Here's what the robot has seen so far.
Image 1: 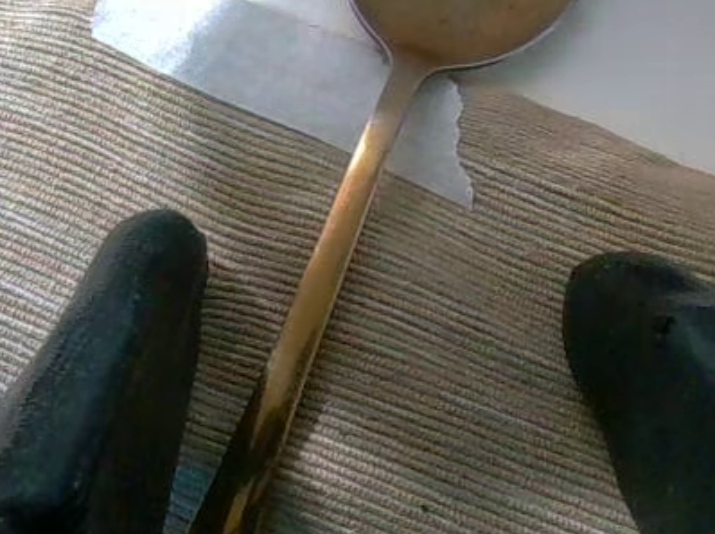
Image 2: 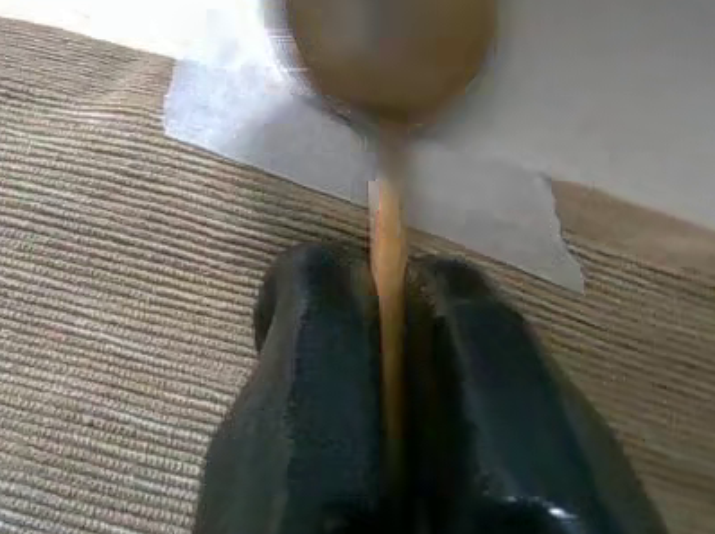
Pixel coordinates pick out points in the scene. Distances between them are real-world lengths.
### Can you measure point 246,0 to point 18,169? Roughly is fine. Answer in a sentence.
Between point 246,0 and point 18,169, the distance is 5 centimetres.

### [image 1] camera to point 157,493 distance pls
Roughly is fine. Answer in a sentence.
Point 157,493 sits 7 centimetres from the camera.

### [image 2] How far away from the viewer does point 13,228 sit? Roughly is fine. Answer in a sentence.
Point 13,228 appears at a camera distance of 10 centimetres.

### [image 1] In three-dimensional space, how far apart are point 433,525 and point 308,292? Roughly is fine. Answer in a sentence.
Going straight from point 433,525 to point 308,292 covers 3 centimetres.

